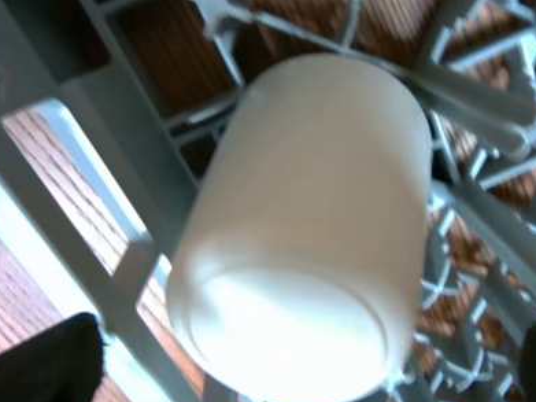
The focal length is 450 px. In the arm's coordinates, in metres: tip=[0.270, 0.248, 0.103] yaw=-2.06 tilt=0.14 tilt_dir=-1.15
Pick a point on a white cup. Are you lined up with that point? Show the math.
White cup: pixel (306, 228)
Going straight down, the gripper lands at: (309, 339)
Offset right in the picture ≈ -0.001 m
Offset up in the picture ≈ 0.025 m
Picture right, in the arm's axes = (cos(yaw), sin(yaw)) = (cos(-2.06), sin(-2.06)) = (-0.470, -0.883)
Picture up, in the arm's axes = (-sin(yaw), cos(yaw)) = (0.883, -0.470)
Move = offset right × picture right + offset up × picture up = -0.001 × (-0.470, -0.883) + 0.025 × (0.883, -0.470) = (0.023, -0.011) m
Goal = tip + move = (0.270, 0.248) + (0.023, -0.011) = (0.293, 0.237) m
Length of the move = √(0.023² + (-0.011)²) = 0.025 m
Lined up (within 0.02 m)? 0.025 ≥ 0.02, so no
